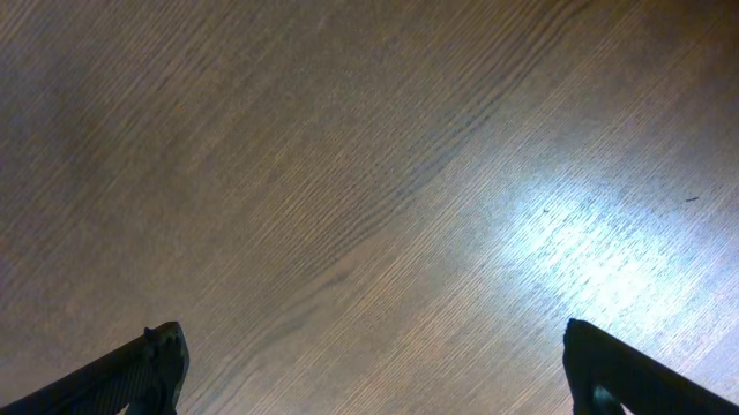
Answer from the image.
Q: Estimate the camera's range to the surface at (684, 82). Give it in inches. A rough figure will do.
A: 11 in or so.
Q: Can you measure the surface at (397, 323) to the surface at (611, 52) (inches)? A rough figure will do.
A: About 10 in.
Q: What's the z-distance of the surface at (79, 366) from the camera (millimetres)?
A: It's 277 mm away.
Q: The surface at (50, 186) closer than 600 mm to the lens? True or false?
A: True
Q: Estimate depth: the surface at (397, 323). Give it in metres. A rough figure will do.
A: Depth: 0.29 m.
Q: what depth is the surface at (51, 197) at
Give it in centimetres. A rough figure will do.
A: Maybe 26 cm.
